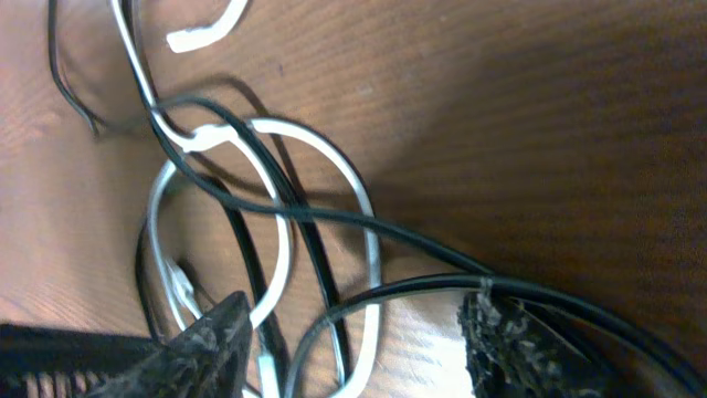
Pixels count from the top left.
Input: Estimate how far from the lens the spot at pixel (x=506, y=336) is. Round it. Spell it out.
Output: three inches
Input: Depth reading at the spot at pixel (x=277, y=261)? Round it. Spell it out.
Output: six inches
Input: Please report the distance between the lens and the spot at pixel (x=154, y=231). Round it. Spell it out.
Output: eight inches
